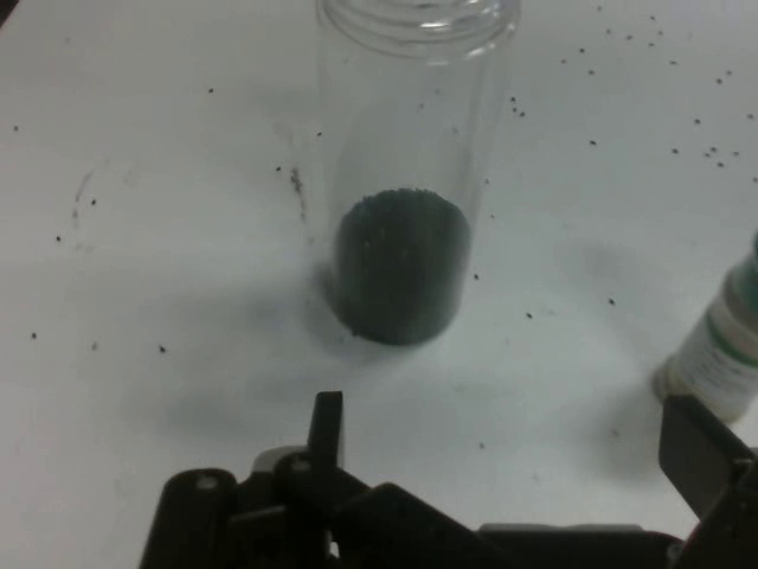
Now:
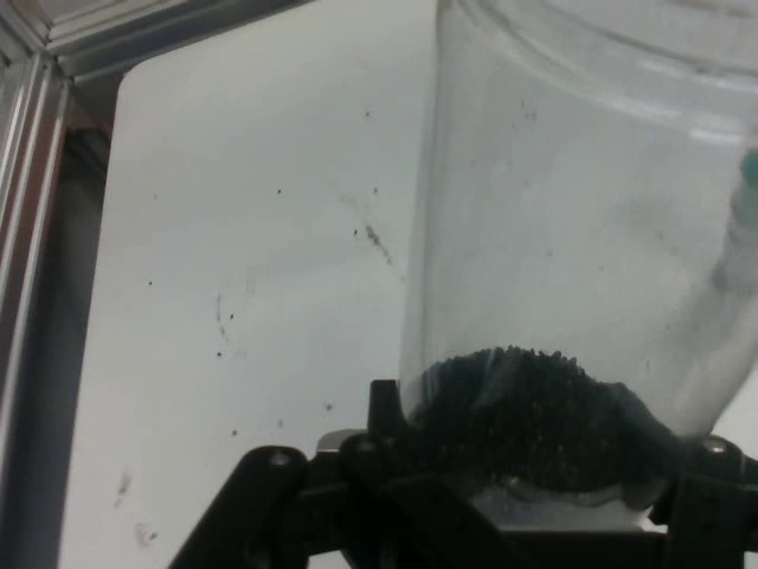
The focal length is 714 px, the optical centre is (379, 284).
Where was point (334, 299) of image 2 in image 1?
[223, 231]
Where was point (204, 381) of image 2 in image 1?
[26, 261]
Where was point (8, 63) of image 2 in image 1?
out of view
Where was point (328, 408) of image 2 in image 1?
[161, 349]
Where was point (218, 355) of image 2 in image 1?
[57, 240]
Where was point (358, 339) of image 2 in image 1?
[231, 285]
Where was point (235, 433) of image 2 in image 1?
[35, 335]
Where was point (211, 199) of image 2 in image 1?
[130, 69]
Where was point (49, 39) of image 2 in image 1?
out of view
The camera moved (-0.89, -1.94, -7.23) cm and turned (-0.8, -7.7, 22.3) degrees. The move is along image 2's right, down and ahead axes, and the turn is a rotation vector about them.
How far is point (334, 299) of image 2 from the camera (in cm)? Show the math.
Same point in image 1: (223, 231)
Lens distortion: small
Corrected for the turn = (223, 231) rotated by (0.8, 7.7, -22.3) degrees = (309, 266)
Disparity in y = 266 − 299 = -33 px
Pixels from centre = 266 − 284 = -18 px
Depth = (focal length × move down − pixels from centre × move ahead) ÷ disparity = (714 × (-1.94) − (-18) × (-7.23)) ÷ (-33) = (-1385.16 − 130.14) ÷ (-33) = -1515.3 ÷ (-33) = 45.9 cm
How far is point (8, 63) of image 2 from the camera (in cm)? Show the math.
Same point in image 1: out of view, so can't triangulate
Depth ≈ 80.8 cm
